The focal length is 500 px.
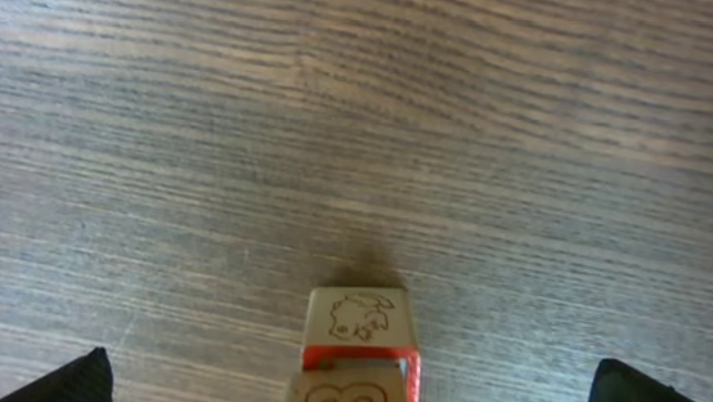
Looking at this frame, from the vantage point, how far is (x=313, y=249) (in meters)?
0.15

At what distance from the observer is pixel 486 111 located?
136mm

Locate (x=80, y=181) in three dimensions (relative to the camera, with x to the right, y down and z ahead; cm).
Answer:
(-8.0, -0.6, 14.3)

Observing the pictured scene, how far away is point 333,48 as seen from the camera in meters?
0.13

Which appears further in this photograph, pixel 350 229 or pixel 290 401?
pixel 350 229

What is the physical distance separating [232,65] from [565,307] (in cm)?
12.3

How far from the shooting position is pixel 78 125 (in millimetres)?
138

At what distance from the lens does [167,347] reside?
0.530 ft

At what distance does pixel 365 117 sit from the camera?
0.449ft

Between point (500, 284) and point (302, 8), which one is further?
point (500, 284)

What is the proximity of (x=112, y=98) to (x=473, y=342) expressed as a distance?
0.13 metres

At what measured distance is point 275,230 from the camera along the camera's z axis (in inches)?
5.82

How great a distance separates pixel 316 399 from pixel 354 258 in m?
0.05

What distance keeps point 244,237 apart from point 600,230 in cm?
10.6

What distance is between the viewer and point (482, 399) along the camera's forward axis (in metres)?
0.17

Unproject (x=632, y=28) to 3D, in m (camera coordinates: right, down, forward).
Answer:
(0.072, -0.045, 0.129)

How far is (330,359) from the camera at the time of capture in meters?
0.12

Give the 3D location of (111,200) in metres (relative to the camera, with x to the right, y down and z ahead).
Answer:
(-0.072, 0.000, 0.145)

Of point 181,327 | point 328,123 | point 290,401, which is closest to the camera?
point 290,401

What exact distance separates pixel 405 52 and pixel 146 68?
7.0 centimetres

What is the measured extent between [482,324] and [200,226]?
9.2cm

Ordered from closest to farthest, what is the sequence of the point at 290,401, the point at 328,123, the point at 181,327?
the point at 290,401
the point at 328,123
the point at 181,327

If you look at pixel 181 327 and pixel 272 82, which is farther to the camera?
pixel 181 327
